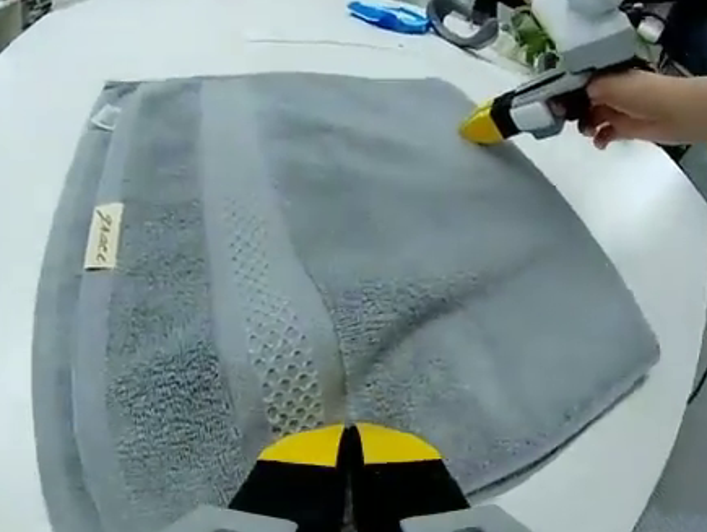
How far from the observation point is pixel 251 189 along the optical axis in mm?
181

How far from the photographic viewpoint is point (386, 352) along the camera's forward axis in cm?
14.1

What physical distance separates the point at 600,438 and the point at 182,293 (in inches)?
9.21

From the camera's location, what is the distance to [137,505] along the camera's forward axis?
83 millimetres

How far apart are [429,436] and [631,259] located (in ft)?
1.002

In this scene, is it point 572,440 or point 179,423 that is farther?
point 572,440

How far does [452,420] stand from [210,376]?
99mm

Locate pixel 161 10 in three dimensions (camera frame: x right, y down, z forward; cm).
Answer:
(-34.3, -45.3, 41.3)

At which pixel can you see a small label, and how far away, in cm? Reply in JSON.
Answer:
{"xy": [106, 235], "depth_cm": 14.4}

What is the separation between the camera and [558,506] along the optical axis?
0.378 ft

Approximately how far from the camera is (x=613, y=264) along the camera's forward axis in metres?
0.250

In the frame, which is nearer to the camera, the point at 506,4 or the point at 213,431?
the point at 213,431

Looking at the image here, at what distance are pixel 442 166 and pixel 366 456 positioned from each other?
212 mm

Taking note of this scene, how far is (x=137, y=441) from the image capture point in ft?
0.321

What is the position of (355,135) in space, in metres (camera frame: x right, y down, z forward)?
(0.001, -0.094, 0.239)

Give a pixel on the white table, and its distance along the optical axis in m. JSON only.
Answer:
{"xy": [179, 28], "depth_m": 0.352}

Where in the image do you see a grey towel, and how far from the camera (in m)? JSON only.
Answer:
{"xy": [342, 248], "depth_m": 0.172}

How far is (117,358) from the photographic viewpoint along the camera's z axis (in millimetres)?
113

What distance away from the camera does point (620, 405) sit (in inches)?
6.27

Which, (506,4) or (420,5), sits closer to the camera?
(506,4)
